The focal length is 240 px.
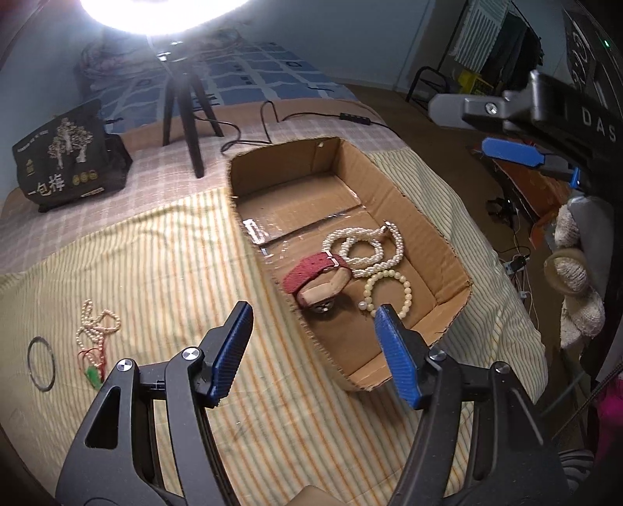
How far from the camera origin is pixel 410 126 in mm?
1325

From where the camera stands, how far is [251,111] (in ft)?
1.43

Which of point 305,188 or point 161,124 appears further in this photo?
point 161,124

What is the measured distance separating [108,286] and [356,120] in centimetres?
54.0

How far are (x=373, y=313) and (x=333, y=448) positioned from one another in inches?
5.63

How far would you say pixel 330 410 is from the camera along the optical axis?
0.18 m

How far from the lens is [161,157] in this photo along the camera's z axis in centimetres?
32.4

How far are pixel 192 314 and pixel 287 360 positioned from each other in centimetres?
10.2

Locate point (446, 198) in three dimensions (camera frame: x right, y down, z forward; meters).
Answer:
(0.239, -0.084, 0.372)

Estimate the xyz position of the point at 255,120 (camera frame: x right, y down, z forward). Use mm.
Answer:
(-109, -245, 416)

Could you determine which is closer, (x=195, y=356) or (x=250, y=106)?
(x=195, y=356)

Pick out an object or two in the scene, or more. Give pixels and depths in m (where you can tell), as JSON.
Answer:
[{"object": "dark thin bangle", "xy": [41, 361]}, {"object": "cream bead bracelet", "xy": [389, 292]}, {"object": "black printed bag", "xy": [65, 156]}, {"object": "red-strap watch", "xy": [312, 277], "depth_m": 0.192}, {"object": "open cardboard box", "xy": [440, 233]}, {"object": "white pearl necklace", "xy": [366, 245]}]

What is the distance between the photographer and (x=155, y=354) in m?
0.18

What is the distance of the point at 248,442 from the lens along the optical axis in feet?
0.51

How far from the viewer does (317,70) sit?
0.76 metres

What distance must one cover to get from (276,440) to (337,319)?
134mm

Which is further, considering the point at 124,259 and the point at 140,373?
the point at 124,259

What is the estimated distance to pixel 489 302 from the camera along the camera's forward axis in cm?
27.4
